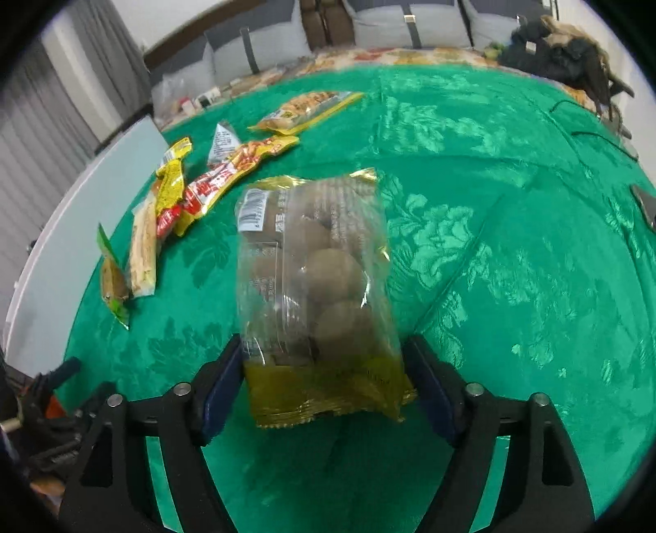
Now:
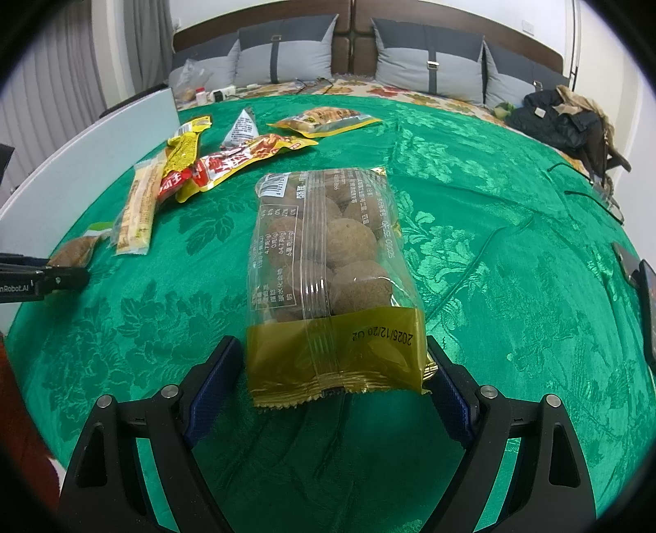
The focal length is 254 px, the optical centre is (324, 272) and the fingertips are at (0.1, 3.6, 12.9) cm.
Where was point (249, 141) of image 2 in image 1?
[231, 154]
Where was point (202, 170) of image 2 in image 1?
[192, 197]
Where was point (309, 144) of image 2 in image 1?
[290, 142]
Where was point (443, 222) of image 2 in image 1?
[437, 202]
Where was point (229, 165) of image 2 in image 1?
[216, 185]
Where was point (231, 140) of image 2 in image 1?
[215, 156]
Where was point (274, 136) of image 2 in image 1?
[253, 143]
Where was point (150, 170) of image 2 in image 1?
[143, 213]
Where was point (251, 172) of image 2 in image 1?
[240, 186]
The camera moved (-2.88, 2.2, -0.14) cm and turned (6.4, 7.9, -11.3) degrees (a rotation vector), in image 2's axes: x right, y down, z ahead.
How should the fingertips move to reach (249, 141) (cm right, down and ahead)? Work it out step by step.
In image 1: (231, 154)
Lens distortion: noticeable, but triangulation still works here
Without the rotation = (231, 154) rotated by (-6.4, -7.9, 11.3) degrees = (218, 162)
Shift in x = 218 - 249 = -31 px
Pixels from centre = 218 - 324 = -106 px
Depth = (focal length × move right - pixels from centre × move ahead) / shift = (254 × (-2.88) - (-106) × (-0.14)) / (-31) = (-731.52 - 14.84) / (-31) = -746.36 / (-31) = 24.1 cm
Right of the camera ≈ -8.1 cm
Down from the camera ≈ -14.2 cm
Offset = (right, down, depth) - fingertips = (-8.1, -14.2, 24.1) - (0.1, 3.6, 12.9) = (-8.2, -17.8, 11.2) cm
If I closed now, would that point be between the fingertips? no
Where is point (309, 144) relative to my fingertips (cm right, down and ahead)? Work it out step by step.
In image 1: (290, 142)
Lens distortion: noticeable, but triangulation still works here
Without the rotation = (290, 142) rotated by (-6.4, -7.9, 11.3) degrees = (279, 166)
Shift in x = 279 - 309 = -30 px
Pixels from centre = 279 - 324 = -45 px
Depth = (focal length × move right - pixels from centre × move ahead) / shift = (254 × (-2.88) - (-45) × (-0.14)) / (-30) = (-731.52 - 6.3) / (-30) = -737.82 / (-30) = 24.6 cm
Right of the camera ≈ -1.6 cm
Down from the camera ≈ -13.6 cm
Offset = (right, down, depth) - fingertips = (-1.6, -13.6, 24.6) - (0.1, 3.6, 12.9) = (-1.7, -17.2, 11.7) cm
If I closed now, would that point be between the fingertips? no
